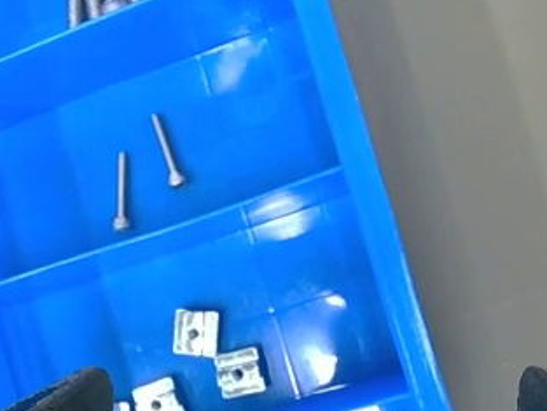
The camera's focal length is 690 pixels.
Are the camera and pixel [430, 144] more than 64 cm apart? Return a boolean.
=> False
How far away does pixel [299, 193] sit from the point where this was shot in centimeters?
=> The camera is 25.9 cm from pixel [299, 193].
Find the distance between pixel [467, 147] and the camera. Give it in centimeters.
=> I'd estimate 29.0 cm.
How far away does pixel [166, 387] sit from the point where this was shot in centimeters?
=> Roughly 30.6 cm.
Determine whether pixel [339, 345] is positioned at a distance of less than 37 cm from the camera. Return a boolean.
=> True
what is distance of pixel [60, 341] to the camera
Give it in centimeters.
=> It's about 32.6 cm away.
